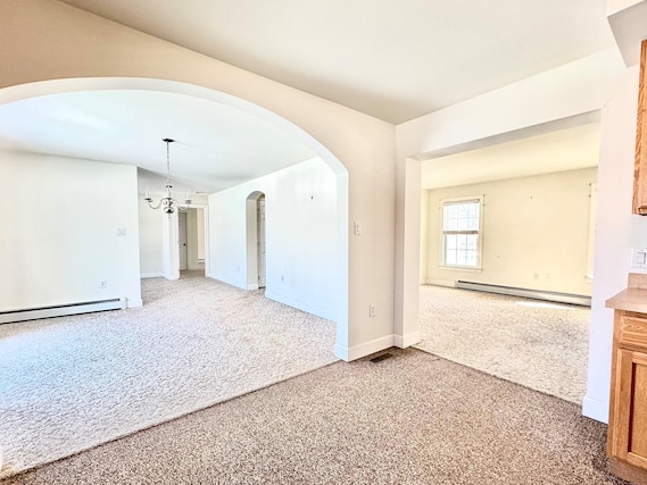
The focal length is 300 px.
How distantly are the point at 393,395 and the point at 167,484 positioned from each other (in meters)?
1.52

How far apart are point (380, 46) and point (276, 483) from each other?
2503 millimetres

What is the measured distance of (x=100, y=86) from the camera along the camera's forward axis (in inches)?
67.5

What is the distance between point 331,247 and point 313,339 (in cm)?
141

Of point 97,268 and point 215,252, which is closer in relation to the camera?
point 97,268

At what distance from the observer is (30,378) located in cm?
244

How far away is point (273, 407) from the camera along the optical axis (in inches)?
81.4

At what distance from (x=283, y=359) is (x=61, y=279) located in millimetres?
3869

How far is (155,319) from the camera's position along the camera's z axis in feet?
13.9

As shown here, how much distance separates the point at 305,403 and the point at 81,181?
4729 mm

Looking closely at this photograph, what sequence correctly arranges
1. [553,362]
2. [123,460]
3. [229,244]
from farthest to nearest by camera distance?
[229,244]
[553,362]
[123,460]

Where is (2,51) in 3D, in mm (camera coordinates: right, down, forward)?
(-1448, -859, 1350)

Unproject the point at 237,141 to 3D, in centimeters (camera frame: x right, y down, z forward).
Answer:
(-108, -125, 377)

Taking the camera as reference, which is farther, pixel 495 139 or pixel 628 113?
pixel 495 139

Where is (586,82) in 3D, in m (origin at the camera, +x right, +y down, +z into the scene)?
(1.70, -1.04, 2.05)

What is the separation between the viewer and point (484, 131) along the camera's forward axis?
2557 millimetres

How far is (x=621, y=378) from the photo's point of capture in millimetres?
1460

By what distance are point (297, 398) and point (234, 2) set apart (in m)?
2.46

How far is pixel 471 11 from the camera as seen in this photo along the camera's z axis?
65.3 inches

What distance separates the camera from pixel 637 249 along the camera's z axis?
1.87 meters

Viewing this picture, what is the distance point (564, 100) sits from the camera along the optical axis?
84.4 inches

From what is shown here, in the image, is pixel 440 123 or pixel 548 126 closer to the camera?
pixel 548 126

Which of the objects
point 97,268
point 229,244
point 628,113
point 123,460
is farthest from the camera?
point 229,244
